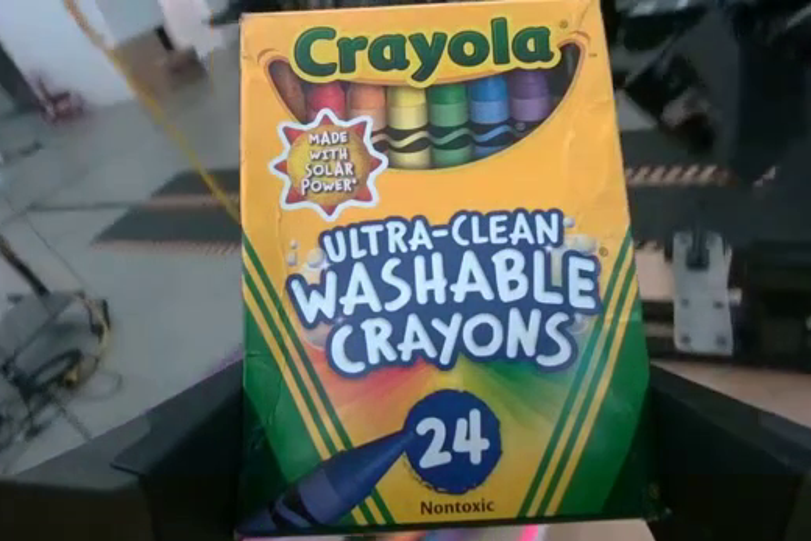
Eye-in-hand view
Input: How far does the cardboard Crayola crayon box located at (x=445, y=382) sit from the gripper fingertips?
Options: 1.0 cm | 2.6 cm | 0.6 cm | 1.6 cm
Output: 2.6 cm
